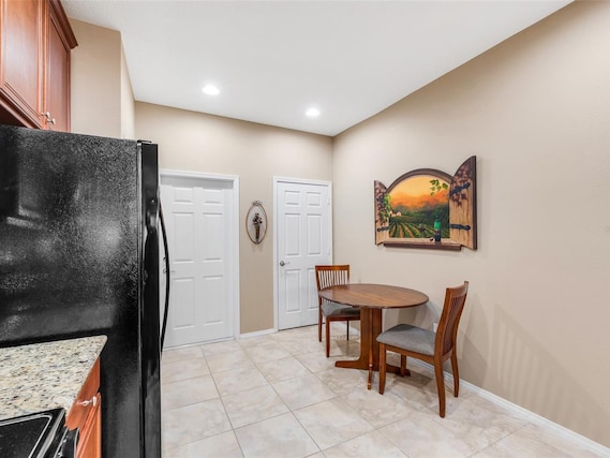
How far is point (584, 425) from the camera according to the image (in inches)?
72.6

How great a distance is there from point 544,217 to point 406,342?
4.31ft

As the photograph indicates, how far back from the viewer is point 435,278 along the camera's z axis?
2.80 m

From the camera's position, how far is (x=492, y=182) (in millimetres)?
2355

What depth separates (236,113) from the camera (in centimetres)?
348

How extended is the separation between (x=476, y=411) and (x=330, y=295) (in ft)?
4.53

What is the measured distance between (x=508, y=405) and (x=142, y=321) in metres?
2.59

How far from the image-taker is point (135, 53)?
7.70 ft

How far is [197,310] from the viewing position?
345 centimetres

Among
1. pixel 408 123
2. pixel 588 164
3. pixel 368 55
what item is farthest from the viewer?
pixel 408 123

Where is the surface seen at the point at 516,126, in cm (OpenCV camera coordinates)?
(157, -77, 222)

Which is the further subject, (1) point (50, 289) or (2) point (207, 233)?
(2) point (207, 233)

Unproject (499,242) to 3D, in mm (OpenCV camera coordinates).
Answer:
(1507, 108, 2310)

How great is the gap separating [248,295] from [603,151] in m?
3.40

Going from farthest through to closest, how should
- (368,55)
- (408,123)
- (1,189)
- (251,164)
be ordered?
(251,164)
(408,123)
(368,55)
(1,189)

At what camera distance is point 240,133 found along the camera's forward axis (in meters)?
3.68

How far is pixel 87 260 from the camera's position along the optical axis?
1.25 metres

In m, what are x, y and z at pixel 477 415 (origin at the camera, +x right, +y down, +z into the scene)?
(1.24, 1.34, 2.13)

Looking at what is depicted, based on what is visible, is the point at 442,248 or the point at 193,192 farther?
the point at 193,192

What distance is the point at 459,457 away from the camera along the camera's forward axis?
5.66 feet

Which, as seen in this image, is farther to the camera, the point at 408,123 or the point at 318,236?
the point at 318,236

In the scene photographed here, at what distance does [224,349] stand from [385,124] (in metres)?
3.17

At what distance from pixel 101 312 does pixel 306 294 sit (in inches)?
118
